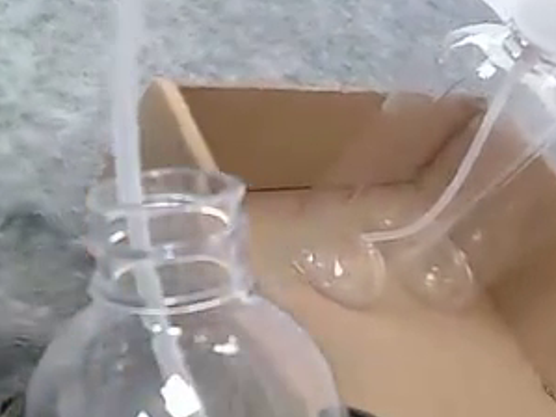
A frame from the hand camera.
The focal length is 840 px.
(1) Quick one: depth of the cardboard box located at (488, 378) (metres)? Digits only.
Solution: 0.302
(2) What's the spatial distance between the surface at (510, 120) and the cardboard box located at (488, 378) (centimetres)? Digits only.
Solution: 9.7
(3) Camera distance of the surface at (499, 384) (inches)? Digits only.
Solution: 11.9
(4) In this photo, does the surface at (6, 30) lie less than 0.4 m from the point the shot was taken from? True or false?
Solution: true
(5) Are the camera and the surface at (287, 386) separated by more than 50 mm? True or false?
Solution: true
